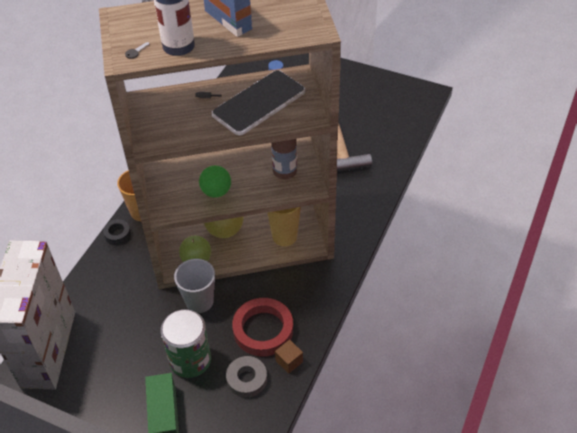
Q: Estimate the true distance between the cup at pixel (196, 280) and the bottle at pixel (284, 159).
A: approximately 0.9 feet
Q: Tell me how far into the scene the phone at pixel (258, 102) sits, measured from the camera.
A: approximately 4.4 feet
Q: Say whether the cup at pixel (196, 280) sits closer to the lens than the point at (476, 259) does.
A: yes
